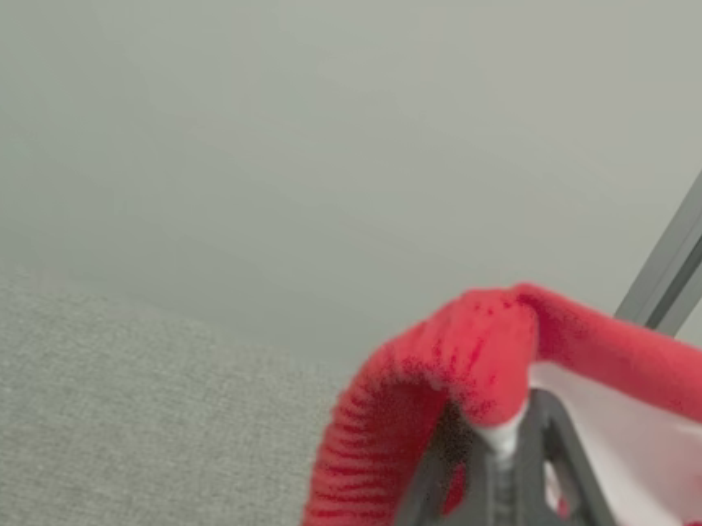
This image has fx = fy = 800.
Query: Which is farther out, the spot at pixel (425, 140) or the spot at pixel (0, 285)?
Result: spot at pixel (425, 140)
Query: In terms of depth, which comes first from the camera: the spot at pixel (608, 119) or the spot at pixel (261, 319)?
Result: spot at pixel (608, 119)
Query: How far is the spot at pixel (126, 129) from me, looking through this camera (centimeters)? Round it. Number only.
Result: 59
